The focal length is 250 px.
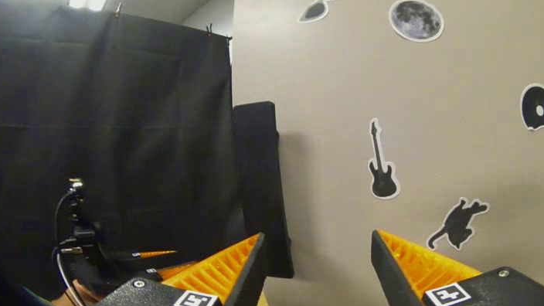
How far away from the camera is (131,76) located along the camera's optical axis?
83.6 cm

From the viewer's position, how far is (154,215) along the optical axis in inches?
33.98

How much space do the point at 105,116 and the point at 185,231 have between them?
58.5cm

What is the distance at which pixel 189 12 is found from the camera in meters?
2.09

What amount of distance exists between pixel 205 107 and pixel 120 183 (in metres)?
0.50

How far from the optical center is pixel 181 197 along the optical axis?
956 millimetres

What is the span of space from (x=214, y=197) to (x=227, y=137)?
280 millimetres

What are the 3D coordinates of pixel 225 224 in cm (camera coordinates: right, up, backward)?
(-19.8, -33.3, -97.5)

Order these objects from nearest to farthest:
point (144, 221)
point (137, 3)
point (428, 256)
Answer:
point (428, 256) < point (144, 221) < point (137, 3)

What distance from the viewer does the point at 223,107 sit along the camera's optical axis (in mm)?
1038

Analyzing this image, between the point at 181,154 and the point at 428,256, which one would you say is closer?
the point at 428,256

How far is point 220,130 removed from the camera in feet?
3.33

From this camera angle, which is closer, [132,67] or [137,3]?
[132,67]

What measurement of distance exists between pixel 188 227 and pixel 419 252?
0.98 m

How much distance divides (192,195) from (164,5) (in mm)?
2078

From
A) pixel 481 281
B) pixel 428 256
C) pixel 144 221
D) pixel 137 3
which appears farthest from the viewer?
pixel 137 3

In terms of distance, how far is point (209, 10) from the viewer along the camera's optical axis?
6.341 ft

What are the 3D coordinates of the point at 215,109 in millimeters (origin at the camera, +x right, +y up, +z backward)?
(-241, 202, -1019)

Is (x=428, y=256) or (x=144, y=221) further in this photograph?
(x=144, y=221)

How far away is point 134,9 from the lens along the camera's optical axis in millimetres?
1709

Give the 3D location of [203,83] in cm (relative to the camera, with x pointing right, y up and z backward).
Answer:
(-30.2, 32.4, -100.2)

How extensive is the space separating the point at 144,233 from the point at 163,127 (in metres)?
0.47

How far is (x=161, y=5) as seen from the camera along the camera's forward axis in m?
1.81
